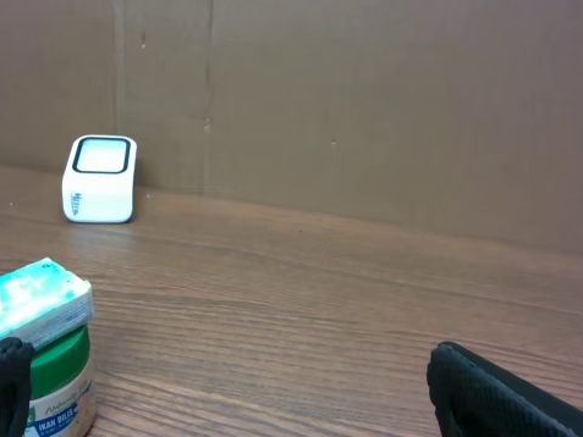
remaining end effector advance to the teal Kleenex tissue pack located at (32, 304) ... 10.4 cm
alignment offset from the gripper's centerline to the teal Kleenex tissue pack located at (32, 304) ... 11.4 cm to the left, 6.3 cm down
